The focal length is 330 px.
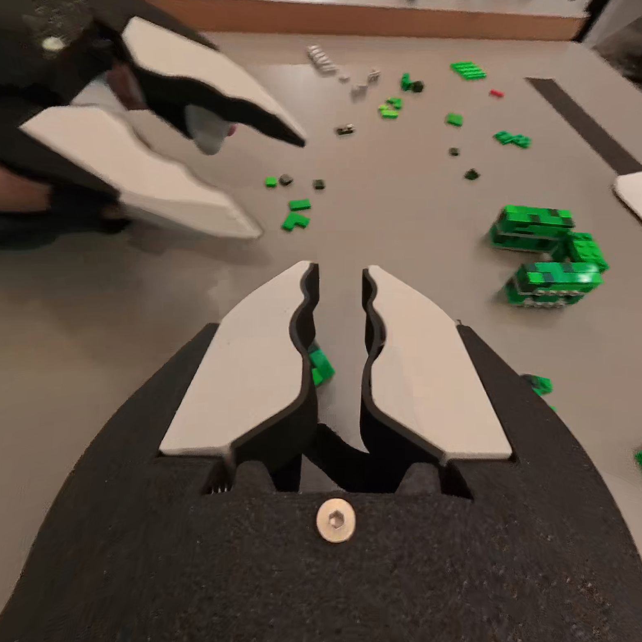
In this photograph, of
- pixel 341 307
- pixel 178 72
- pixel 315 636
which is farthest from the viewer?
pixel 341 307

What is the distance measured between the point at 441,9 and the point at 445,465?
0.54 metres

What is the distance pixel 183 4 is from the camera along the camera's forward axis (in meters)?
0.31

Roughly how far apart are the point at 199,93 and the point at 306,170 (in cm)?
12.2

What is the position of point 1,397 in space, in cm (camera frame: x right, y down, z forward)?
(-15.5, 3.6, 17.6)

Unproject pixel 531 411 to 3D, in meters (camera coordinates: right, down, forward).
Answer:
(0.045, 0.019, 0.070)

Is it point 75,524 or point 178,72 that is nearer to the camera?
point 75,524

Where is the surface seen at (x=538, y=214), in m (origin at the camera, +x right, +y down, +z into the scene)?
(0.162, -0.080, 0.228)

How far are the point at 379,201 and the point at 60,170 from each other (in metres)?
0.20

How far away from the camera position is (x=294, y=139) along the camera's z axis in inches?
6.72

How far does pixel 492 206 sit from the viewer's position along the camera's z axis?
27.5 cm

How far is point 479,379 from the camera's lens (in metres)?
0.08

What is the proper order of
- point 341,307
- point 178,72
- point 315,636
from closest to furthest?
point 315,636, point 178,72, point 341,307

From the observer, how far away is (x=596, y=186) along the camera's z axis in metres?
0.31

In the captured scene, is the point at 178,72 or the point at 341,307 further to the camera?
the point at 341,307

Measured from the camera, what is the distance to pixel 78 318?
197 mm

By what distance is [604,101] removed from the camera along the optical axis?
38.6 cm

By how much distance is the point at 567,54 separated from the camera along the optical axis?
434 millimetres

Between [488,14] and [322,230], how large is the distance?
0.44m

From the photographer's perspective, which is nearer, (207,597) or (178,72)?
(207,597)

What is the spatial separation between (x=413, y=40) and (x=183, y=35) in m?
0.38

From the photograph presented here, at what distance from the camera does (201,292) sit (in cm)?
21.2

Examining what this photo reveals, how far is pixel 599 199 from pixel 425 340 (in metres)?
0.35
